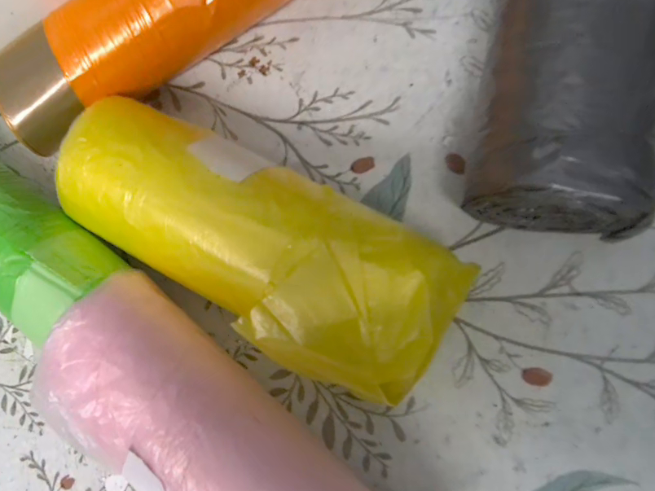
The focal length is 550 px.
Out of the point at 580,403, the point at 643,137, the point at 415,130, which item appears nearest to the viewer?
the point at 643,137

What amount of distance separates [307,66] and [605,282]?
12.4 cm

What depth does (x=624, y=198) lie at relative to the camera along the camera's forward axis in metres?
0.172

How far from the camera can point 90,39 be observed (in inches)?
7.55

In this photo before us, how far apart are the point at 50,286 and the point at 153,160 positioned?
0.181 ft

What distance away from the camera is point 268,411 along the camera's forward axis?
6.58 inches

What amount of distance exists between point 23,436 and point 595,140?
22.3 centimetres

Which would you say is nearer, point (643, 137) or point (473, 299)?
point (643, 137)

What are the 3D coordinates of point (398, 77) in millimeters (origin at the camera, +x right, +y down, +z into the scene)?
(23, -57, 224)

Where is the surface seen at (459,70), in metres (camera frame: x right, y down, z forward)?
(0.043, -0.058, 0.223)

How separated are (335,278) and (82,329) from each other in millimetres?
83

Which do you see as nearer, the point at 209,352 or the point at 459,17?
the point at 209,352

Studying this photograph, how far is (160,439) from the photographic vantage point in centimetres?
15.8

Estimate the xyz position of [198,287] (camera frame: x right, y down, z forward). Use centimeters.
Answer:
(-4.3, 1.3, 17.9)

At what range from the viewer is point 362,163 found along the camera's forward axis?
0.718 feet

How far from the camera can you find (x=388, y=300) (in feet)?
0.522

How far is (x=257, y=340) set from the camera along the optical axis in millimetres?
163

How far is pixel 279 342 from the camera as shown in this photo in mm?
163

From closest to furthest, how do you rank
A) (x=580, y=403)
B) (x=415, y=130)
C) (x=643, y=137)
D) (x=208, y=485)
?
(x=208, y=485) < (x=643, y=137) < (x=580, y=403) < (x=415, y=130)

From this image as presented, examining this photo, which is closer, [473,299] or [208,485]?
[208,485]

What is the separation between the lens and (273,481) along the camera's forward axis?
15.4cm

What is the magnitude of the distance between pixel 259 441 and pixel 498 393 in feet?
0.275

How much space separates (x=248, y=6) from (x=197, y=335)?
113 mm
